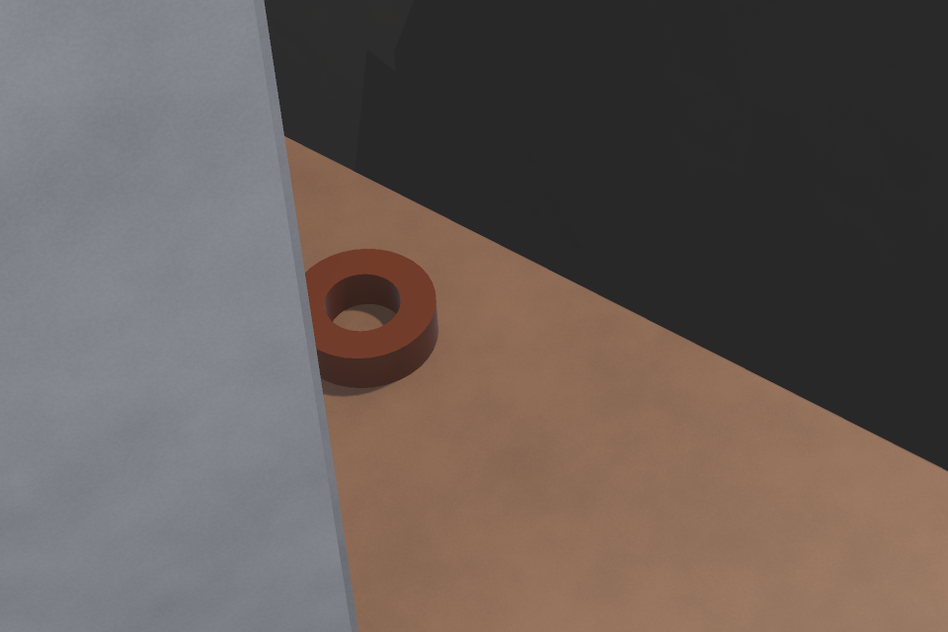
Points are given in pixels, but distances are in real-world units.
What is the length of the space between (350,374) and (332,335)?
1.8cm

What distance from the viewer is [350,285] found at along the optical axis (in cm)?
83.1

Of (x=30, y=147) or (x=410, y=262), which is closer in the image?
(x=30, y=147)

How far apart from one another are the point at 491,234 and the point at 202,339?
1.033 meters

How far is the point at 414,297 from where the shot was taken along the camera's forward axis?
817 mm

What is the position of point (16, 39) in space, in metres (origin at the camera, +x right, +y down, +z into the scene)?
(-0.086, -0.052, 0.367)

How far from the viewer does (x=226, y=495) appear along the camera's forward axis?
0.487m

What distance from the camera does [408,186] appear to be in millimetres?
1499

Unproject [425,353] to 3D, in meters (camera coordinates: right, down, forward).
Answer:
(-0.020, 0.015, 0.815)

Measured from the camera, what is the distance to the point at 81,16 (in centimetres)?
36.9

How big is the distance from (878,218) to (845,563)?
49.6cm

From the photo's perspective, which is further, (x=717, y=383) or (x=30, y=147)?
(x=717, y=383)

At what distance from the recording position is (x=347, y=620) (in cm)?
54.8

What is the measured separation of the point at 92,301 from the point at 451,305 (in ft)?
1.388

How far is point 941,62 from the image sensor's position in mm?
1092

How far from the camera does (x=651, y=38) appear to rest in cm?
122.5

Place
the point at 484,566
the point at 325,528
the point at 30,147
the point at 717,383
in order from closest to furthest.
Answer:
the point at 30,147, the point at 325,528, the point at 484,566, the point at 717,383

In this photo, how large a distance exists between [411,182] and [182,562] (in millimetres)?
1008

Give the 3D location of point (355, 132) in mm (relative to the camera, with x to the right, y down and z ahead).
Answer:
(-90, -140, 1497)

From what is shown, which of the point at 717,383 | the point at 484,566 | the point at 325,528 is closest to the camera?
the point at 325,528

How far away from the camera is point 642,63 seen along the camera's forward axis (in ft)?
4.087

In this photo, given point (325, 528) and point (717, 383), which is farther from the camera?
point (717, 383)

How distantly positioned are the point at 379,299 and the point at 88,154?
447mm
